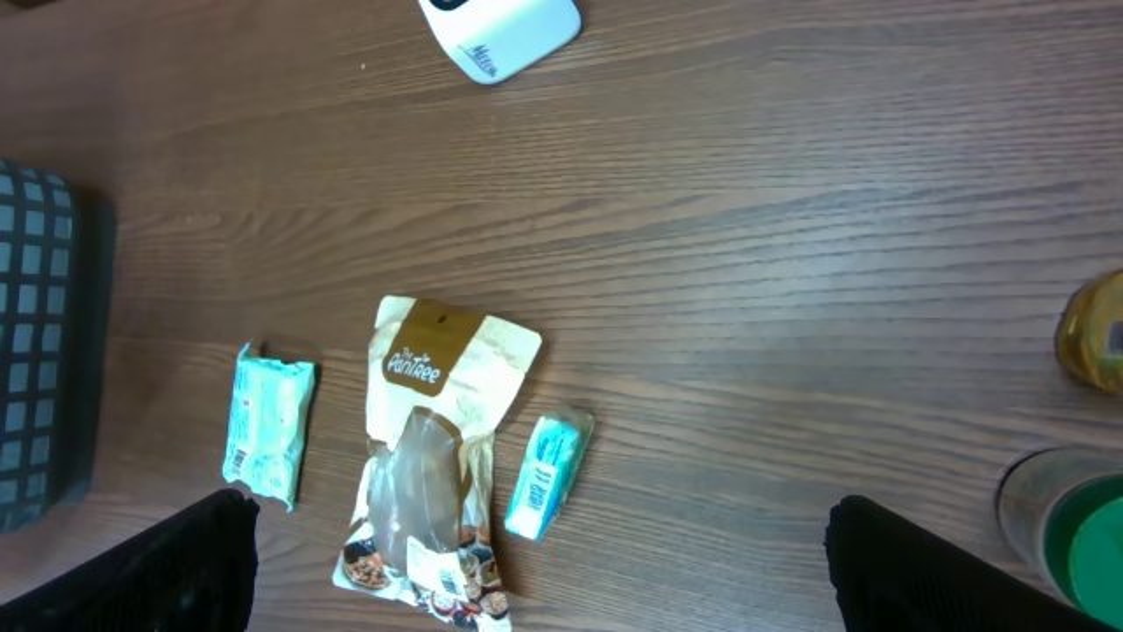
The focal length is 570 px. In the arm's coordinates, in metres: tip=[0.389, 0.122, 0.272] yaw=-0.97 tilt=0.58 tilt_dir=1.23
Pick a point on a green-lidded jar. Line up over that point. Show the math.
Green-lidded jar: pixel (1062, 488)
Where the gripper would land: (719, 383)
Error right in the image ≈ 0.149 m
Error up in the image ≈ -0.034 m
Image right, in the arm's axes = (cos(yaw), sin(yaw)) = (cos(-0.97), sin(-0.97)) = (0.565, -0.825)
Image up, in the arm's axes = (-sin(yaw), cos(yaw)) = (0.825, 0.565)
Move = error right * image right + error up * image up = 0.149 * (0.565, -0.825) + (-0.034) * (0.825, 0.565) = (0.056, -0.142) m
Goal = tip + move = (0.389, 0.122) + (0.056, -0.142) = (0.445, -0.020) m
Distance to move = sqrt(0.056^2 + (-0.142)^2) = 0.153 m
Lined up before moving (within 0.02 m)? 0.153 >= 0.02, so no
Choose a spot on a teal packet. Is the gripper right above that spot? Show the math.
Teal packet: pixel (274, 383)
Where the gripper would land: (719, 383)
Error right in the image ≈ -0.346 m
Error up in the image ≈ -0.011 m
Image right, in the arm's axes = (cos(yaw), sin(yaw)) = (cos(-0.97), sin(-0.97)) = (0.565, -0.825)
Image up, in the arm's axes = (-sin(yaw), cos(yaw)) = (0.825, 0.565)
Move = error right * image right + error up * image up = -0.346 * (0.565, -0.825) + (-0.011) * (0.825, 0.565) = (-0.205, 0.279) m
Goal = tip + move = (0.389, 0.122) + (-0.205, 0.279) = (0.184, 0.401) m
Distance to move = sqrt((-0.205)^2 + 0.279^2) = 0.346 m
Lined up (within 0.02 m)? 0.346 >= 0.02, so no
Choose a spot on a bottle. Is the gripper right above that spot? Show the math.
Bottle: pixel (1090, 332)
Where the gripper would land: (719, 383)
Error right in the image ≈ 0.171 m
Error up in the image ≈ 0.033 m
Image right, in the arm's axes = (cos(yaw), sin(yaw)) = (cos(-0.97), sin(-0.97)) = (0.565, -0.825)
Image up, in the arm's axes = (-sin(yaw), cos(yaw)) = (0.825, 0.565)
Move = error right * image right + error up * image up = 0.171 * (0.565, -0.825) + 0.033 * (0.825, 0.565) = (0.124, -0.122) m
Goal = tip + move = (0.389, 0.122) + (0.124, -0.122) = (0.513, 0.000) m
Distance to move = sqrt(0.124^2 + (-0.122)^2) = 0.174 m
Lined up (within 0.02 m)? 0.174 >= 0.02, so no
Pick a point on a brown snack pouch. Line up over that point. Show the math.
Brown snack pouch: pixel (450, 359)
Where the gripper would land: (719, 383)
Error right in the image ≈ -0.167 m
Error up in the image ≈ 0.014 m
Image right, in the arm's axes = (cos(yaw), sin(yaw)) = (cos(-0.97), sin(-0.97)) = (0.565, -0.825)
Image up, in the arm's axes = (-sin(yaw), cos(yaw)) = (0.825, 0.565)
Move = error right * image right + error up * image up = -0.167 * (0.565, -0.825) + 0.014 * (0.825, 0.565) = (-0.083, 0.146) m
Goal = tip + move = (0.389, 0.122) + (-0.083, 0.146) = (0.306, 0.268) m
Distance to move = sqrt((-0.083)^2 + 0.146^2) = 0.168 m
Lined up before moving (within 0.02 m)? 0.168 >= 0.02, so no
